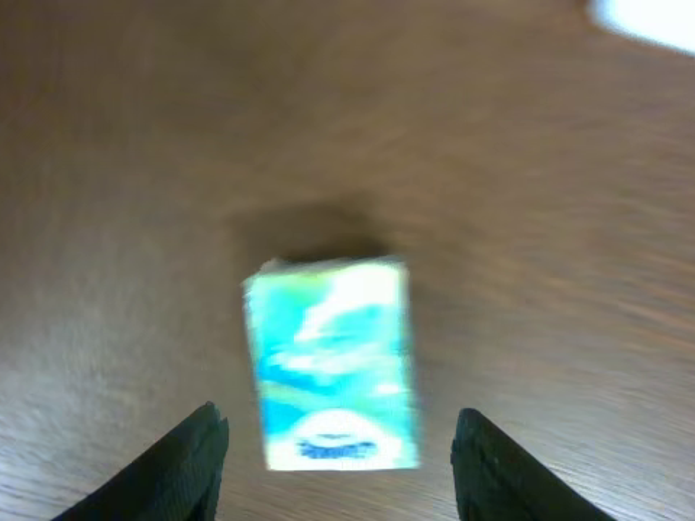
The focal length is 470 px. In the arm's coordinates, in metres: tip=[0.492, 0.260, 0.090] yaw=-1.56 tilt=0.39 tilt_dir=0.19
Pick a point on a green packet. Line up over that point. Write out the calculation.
Green packet: at (361, 337)
Going straight down, the gripper lands at: (346, 372)
Gap right in the image ~ 0.004 m
Gap up in the image ~ 0.011 m
Image right, in the arm's axes = (cos(yaw), sin(yaw)) = (cos(-1.56), sin(-1.56)) = (0.011, -1.000)
Image up, in the arm's axes = (-sin(yaw), cos(yaw)) = (1.000, 0.011)
Move = gap right * image right + gap up * image up = 0.004 * (0.011, -1.000) + 0.011 * (1.000, 0.011) = (0.011, -0.004) m
Target = tip + move = (0.492, 0.260) + (0.011, -0.004) = (0.503, 0.256) m
Distance to move = sqrt(0.011**2 + (-0.004)**2) = 0.012 m
Already lined up (within 0.02 m)? 0.012 < 0.02, so yes
